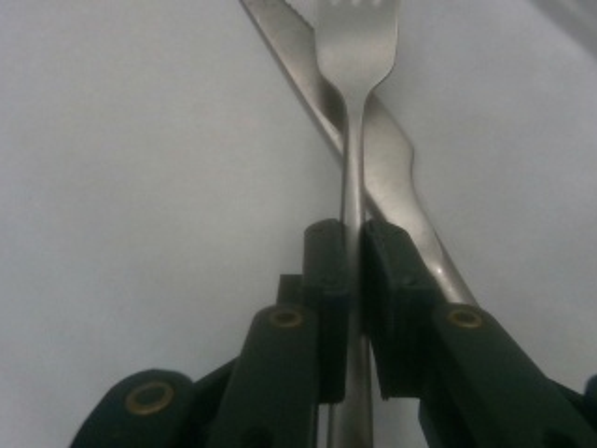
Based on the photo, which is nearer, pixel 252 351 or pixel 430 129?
pixel 252 351

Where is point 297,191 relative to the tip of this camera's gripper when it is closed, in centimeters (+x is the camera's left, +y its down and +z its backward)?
(1.4, -1.7, -1.4)

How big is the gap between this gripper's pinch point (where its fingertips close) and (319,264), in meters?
0.034

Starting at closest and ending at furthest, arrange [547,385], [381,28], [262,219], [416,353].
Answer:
1. [547,385]
2. [416,353]
3. [381,28]
4. [262,219]

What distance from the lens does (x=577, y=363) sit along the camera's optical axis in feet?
0.374

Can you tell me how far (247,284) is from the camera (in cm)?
12.3

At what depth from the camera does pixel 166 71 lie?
0.442 feet

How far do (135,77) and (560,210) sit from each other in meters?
0.142

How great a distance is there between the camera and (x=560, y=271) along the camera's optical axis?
0.387ft

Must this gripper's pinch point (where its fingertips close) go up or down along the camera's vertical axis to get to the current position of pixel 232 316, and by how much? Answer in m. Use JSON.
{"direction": "down", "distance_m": 0.021}

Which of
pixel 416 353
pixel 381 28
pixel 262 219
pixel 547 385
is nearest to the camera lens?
pixel 547 385

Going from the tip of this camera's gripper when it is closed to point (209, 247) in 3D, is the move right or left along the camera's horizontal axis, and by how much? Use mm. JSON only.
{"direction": "left", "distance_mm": 41}

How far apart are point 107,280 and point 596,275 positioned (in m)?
0.148

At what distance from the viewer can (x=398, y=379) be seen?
0.073 metres

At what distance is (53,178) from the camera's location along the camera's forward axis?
0.131 meters

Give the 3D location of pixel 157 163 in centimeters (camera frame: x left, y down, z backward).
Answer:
(4.4, -1.9, -13.0)

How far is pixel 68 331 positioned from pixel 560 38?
0.181 metres

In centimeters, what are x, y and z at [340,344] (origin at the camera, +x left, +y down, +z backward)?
(-0.8, 2.2, -7.3)

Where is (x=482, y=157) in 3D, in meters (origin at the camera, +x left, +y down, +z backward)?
(-0.058, -0.021, -0.125)

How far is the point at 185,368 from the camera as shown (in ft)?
0.394

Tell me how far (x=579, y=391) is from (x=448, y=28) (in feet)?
0.390

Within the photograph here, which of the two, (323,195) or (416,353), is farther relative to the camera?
(323,195)

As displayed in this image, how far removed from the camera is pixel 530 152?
124 mm

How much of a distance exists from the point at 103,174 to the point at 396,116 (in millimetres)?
95

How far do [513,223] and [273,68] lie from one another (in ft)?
0.297

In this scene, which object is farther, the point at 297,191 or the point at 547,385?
the point at 297,191

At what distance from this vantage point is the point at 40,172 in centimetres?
13.2
